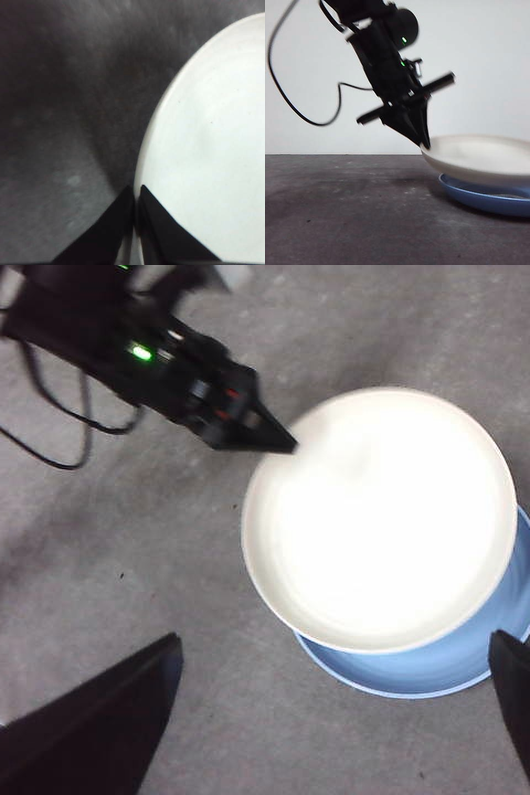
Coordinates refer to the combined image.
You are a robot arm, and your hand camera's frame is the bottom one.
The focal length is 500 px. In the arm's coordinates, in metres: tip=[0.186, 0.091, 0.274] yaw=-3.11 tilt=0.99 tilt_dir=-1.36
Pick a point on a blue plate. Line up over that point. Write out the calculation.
Blue plate: pixel (437, 667)
Where the gripper would land: (436, 785)
Gap right in the image: about 0.010 m
Gap up in the image: about 0.075 m
Image right, in the arm's axes = (cos(yaw), sin(yaw)) = (cos(-3.11), sin(-3.11)) = (-1.000, -0.032)
Image up, in the arm's axes = (-sin(yaw), cos(yaw)) = (0.032, -1.000)
Move = gap right * image right + gap up * image up = 0.010 * (-1.000, -0.032) + 0.075 * (0.032, -1.000) = (-0.008, -0.075) m
Goal = tip + move = (0.186, 0.091) + (-0.008, -0.075) = (0.178, 0.016) m
Length of the move = sqrt((-0.008)^2 + (-0.075)^2) = 0.075 m
Lined up before the move (within 0.02 m)? 0.075 >= 0.02, so no
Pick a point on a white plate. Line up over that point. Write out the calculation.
White plate: pixel (375, 516)
Where the gripper would land: (436, 785)
Gap right in the image: about -0.021 m
Gap up in the image: about 0.183 m
Image right, in the arm's axes = (cos(yaw), sin(yaw)) = (cos(-3.11), sin(-3.11)) = (-1.000, -0.032)
Image up, in the arm's axes = (-sin(yaw), cos(yaw)) = (0.032, -1.000)
Move = gap right * image right + gap up * image up = -0.021 * (-1.000, -0.032) + 0.183 * (0.032, -1.000) = (0.027, -0.182) m
Goal = tip + move = (0.186, 0.091) + (0.027, -0.182) = (0.213, -0.091) m
Length of the move = sqrt(0.027^2 + (-0.182)^2) = 0.184 m
Lined up before the move (within 0.02 m)? 0.184 >= 0.02, so no
